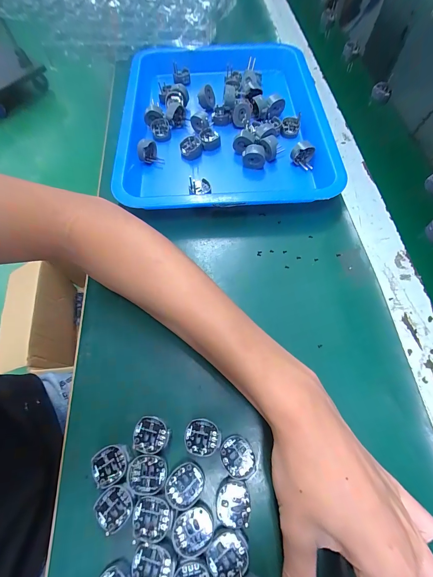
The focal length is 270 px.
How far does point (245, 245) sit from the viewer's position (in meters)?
0.30

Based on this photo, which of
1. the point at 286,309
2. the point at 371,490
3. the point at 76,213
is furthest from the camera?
the point at 286,309

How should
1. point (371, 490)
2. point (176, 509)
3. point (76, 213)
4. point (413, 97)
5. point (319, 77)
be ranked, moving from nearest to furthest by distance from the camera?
1. point (371, 490)
2. point (176, 509)
3. point (76, 213)
4. point (319, 77)
5. point (413, 97)

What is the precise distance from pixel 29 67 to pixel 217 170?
7.464 ft

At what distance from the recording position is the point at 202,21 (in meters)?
0.42

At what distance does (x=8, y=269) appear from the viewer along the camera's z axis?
0.69 meters

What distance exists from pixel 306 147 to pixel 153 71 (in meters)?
0.30

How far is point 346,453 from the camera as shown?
16.4 centimetres

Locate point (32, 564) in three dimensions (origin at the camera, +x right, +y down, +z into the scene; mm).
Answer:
(-213, 319, 315)

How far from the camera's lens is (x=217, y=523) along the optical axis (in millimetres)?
189

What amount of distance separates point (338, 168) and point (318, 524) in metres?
0.32

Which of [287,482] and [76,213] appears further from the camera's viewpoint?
[76,213]

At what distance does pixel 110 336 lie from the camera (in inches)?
10.05

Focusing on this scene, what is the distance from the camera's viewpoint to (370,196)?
32.9 centimetres

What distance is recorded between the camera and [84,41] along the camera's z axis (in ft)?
1.63

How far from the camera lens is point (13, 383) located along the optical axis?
0.41 meters

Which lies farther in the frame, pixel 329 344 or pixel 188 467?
pixel 329 344

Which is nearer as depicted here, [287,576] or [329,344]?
[287,576]

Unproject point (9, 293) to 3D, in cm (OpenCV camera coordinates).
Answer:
(-53.5, 1.2, 70.1)

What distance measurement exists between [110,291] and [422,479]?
0.978ft

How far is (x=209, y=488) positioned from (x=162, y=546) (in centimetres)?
4.5

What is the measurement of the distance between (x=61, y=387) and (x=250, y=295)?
14.44 inches

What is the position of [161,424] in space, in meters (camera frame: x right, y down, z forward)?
(-0.043, 0.108, 0.216)
